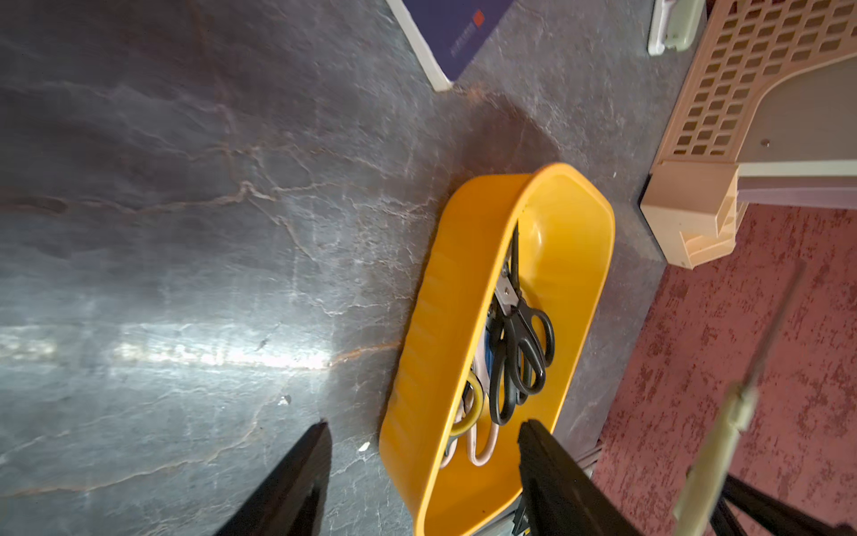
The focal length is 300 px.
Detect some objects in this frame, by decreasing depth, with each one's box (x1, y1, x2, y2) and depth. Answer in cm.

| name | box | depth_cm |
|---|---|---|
| beige plastic basket | [641, 0, 857, 268] | 40.8 |
| yellow plastic bin | [379, 163, 615, 536] | 26.6 |
| black handled scissors | [489, 227, 555, 425] | 25.8 |
| dark blue book | [387, 0, 514, 91] | 15.9 |

